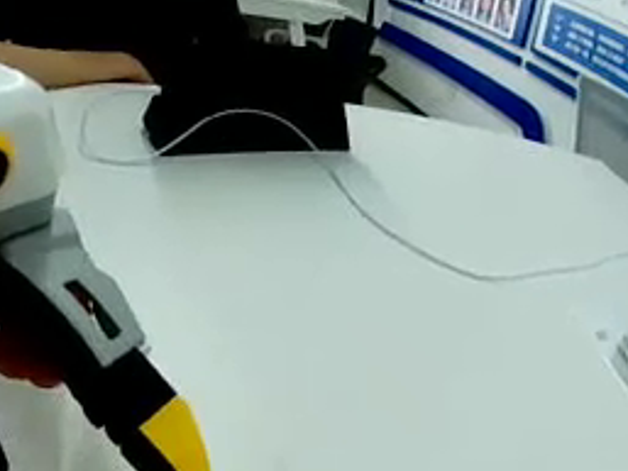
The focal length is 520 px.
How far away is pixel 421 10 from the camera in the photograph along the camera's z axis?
11.366 ft

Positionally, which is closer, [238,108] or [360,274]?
[360,274]

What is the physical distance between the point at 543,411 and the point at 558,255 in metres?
0.26

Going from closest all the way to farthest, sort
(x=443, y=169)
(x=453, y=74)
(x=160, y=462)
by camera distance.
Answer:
(x=160, y=462) → (x=443, y=169) → (x=453, y=74)

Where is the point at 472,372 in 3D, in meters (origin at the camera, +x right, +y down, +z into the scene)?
(0.112, 0.087, 0.332)

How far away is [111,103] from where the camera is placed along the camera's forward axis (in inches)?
22.15

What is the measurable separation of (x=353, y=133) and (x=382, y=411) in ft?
1.42

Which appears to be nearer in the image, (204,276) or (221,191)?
(204,276)

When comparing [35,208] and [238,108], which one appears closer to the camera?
[35,208]

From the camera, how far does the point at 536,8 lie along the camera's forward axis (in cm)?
249.1

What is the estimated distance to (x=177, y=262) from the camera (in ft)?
1.12

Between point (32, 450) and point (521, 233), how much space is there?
0.51m

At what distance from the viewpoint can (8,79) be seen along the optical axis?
121 millimetres

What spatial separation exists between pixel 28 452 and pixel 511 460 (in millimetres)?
267

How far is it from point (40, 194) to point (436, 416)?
0.24 m

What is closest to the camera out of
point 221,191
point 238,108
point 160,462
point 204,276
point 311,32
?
point 160,462

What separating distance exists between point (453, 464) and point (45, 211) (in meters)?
0.24

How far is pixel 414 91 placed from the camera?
3.65 meters

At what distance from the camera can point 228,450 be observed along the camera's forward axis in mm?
230

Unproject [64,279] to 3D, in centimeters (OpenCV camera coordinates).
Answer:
(-8.6, 1.5, 16.3)

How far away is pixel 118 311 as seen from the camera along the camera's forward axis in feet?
0.56

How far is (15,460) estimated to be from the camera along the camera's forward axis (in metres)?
0.18

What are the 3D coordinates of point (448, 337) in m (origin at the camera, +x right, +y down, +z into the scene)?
(0.098, 0.069, 0.353)
